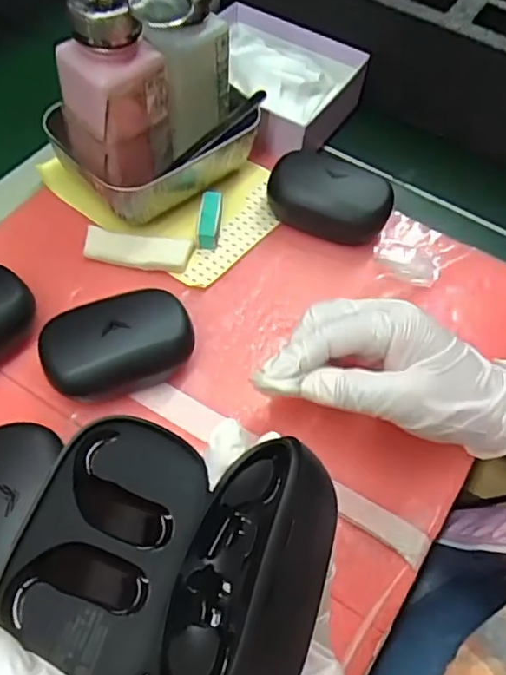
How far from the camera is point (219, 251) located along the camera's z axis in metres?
0.395

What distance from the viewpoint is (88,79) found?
32.7 cm

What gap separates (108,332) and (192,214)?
137 mm

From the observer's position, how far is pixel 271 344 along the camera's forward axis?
1.177 feet

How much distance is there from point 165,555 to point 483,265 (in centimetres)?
32.1

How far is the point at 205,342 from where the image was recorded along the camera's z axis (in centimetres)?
35.5

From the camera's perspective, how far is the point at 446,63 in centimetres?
45.1

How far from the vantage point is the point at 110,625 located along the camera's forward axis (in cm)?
17.5

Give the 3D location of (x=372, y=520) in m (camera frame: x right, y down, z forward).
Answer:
(0.065, 0.100, 0.304)

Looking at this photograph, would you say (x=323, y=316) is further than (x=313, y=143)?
No

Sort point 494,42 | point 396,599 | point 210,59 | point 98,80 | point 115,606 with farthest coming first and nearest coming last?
1. point 494,42
2. point 210,59
3. point 98,80
4. point 396,599
5. point 115,606

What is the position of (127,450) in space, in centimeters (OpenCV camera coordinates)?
(-4.6, 4.1, 20.2)

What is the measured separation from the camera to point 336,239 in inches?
16.12

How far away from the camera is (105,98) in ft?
1.081

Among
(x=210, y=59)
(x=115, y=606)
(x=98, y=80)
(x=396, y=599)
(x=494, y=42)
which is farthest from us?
(x=494, y=42)

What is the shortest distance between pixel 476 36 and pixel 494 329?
217mm

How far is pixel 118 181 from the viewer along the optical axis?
374 millimetres

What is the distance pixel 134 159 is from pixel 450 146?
0.270m

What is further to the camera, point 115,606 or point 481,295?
point 481,295

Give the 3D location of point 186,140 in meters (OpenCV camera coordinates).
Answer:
(-0.046, -0.133, 0.395)

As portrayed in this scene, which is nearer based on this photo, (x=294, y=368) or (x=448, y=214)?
(x=294, y=368)

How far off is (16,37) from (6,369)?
576 millimetres

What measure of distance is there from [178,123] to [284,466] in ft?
0.931
